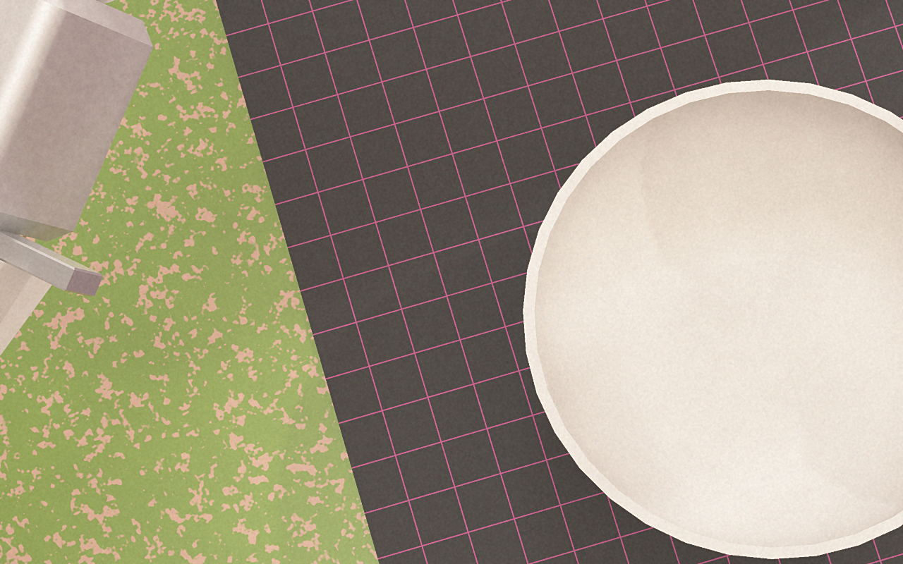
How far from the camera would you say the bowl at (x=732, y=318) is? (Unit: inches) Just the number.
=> 32.6
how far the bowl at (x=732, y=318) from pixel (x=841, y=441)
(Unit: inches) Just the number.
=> 1.8
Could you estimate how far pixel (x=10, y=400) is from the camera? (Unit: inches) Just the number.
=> 32.8
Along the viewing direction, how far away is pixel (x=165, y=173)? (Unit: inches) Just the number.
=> 33.4
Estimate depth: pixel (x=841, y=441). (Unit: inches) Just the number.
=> 32.2
